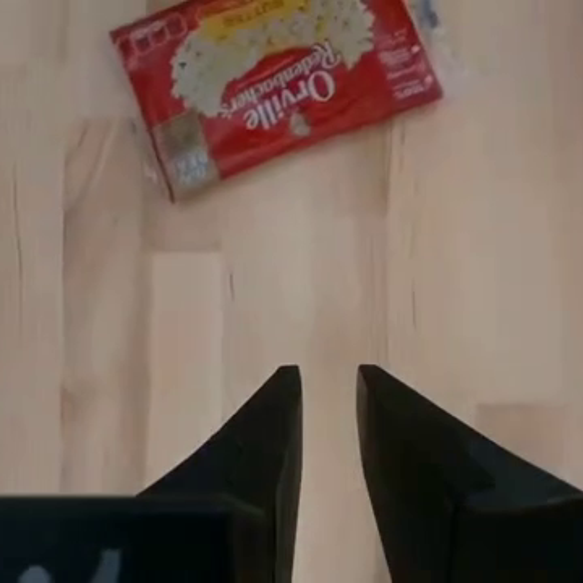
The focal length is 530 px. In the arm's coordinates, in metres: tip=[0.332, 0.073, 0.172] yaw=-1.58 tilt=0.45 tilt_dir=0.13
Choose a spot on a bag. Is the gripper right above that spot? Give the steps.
Bag: at (255, 81)
Spot straight below the gripper: (325, 356)
Offset right in the image ≈ -0.039 m
Offset up in the image ≈ 0.152 m
Image right, in the arm's axes = (cos(yaw), sin(yaw)) = (cos(-1.58), sin(-1.58)) = (-0.009, -1.000)
Image up, in the arm's axes = (-sin(yaw), cos(yaw)) = (1.000, -0.009)
Move = offset right × image right + offset up × image up = -0.039 × (-0.009, -1.000) + 0.152 × (1.000, -0.009) = (0.152, 0.038) m
Goal = tip + move = (0.332, 0.073) + (0.152, 0.038) = (0.484, 0.111) m
Distance to move = √(0.152² + 0.038²) = 0.157 m
Lined up (within 0.02 m)? 0.157 ≥ 0.02, so no
